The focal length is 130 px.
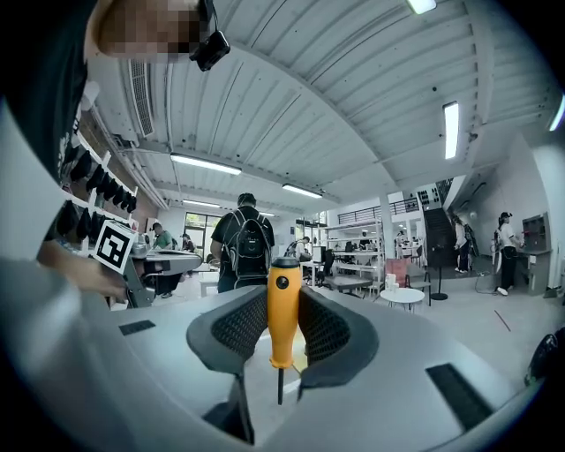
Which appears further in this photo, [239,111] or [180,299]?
[180,299]

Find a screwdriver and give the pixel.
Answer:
(283, 306)

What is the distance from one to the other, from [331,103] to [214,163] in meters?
2.013

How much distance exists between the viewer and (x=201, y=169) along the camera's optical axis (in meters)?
2.894

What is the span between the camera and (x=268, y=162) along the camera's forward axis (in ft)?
9.026

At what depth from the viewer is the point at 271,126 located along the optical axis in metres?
1.771

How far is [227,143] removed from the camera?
2127 mm

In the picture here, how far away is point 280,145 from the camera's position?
2221 mm

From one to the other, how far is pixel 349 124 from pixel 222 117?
1803 mm

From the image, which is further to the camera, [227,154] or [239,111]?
[227,154]

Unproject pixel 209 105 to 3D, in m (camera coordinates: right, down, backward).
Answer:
(-1.004, -1.598, -1.347)

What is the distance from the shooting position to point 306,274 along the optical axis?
454.3 cm

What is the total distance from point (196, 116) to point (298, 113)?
1.506m

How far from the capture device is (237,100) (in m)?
1.335

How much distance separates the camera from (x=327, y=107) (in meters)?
1.222

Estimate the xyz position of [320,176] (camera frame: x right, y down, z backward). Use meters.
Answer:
(0.919, -1.153, -3.186)

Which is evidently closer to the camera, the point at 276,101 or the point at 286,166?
the point at 276,101

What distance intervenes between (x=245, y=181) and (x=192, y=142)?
1.764 meters
